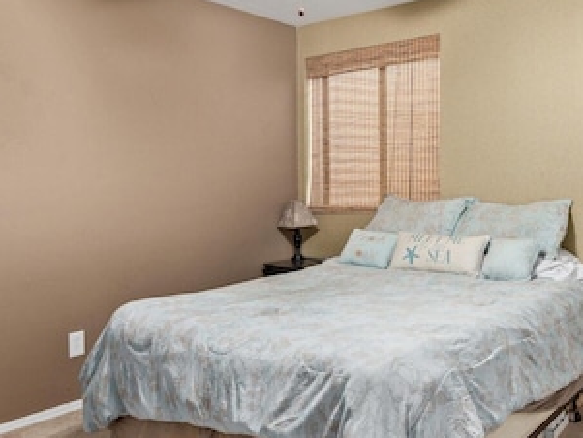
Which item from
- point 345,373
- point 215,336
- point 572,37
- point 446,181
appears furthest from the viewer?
point 446,181

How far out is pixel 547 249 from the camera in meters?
3.06

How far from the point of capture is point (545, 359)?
2.31 m

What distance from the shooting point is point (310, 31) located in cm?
455

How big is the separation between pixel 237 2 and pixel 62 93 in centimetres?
139

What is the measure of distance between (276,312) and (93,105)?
72.2 inches

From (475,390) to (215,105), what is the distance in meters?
2.79

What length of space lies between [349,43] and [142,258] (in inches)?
84.5

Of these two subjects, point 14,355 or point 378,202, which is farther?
point 378,202

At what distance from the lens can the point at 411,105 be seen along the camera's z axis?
13.1 feet

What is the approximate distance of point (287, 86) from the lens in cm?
459

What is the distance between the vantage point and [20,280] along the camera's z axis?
10.5 feet

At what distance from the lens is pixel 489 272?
118 inches

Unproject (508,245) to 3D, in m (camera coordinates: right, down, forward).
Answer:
(1.16, 0.14, 3.02)

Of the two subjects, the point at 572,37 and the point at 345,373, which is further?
the point at 572,37

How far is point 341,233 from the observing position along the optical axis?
4.49m

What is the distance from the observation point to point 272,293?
2.78 meters

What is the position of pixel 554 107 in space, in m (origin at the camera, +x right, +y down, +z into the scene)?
(1.59, -0.67, 3.31)

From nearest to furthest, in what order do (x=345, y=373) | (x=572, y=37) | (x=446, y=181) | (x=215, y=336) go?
(x=345, y=373) < (x=215, y=336) < (x=572, y=37) < (x=446, y=181)

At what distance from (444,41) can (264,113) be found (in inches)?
56.9

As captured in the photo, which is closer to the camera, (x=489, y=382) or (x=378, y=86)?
(x=489, y=382)

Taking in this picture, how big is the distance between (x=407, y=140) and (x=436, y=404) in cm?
261

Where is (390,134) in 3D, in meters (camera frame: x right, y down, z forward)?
(0.73, -0.62, 4.15)
